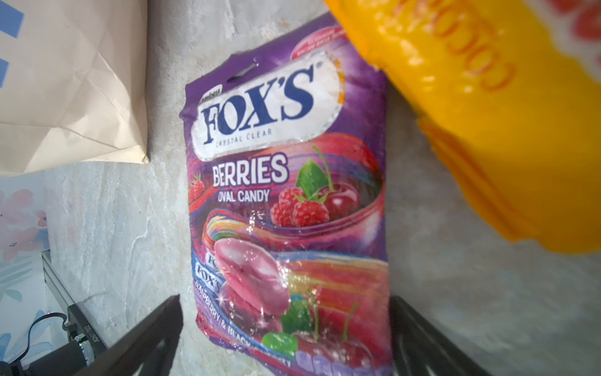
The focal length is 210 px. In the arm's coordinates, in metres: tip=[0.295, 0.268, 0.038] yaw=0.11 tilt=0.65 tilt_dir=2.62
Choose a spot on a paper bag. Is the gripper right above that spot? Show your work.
Paper bag: at (74, 44)
Going straight down, the gripper lands at: (288, 308)
Offset right in the image ≈ -0.119 m
Offset up in the image ≈ 0.120 m
Image right, in the arm's axes = (cos(yaw), sin(yaw)) = (cos(0.11), sin(0.11)) = (0.994, 0.110)
Image up, in the arm's axes = (-sin(yaw), cos(yaw)) = (-0.110, 0.994)
Move = offset right · image right + offset up · image up = -0.119 · (0.994, 0.110) + 0.120 · (-0.110, 0.994) = (-0.131, 0.106) m
New position = tip + move = (0.295, 0.268) + (-0.131, 0.106) = (0.164, 0.374) m
Length of the move = √((-0.131)² + 0.106²) = 0.169 m
Lined up (within 0.02 m)? 0.169 ≥ 0.02, so no
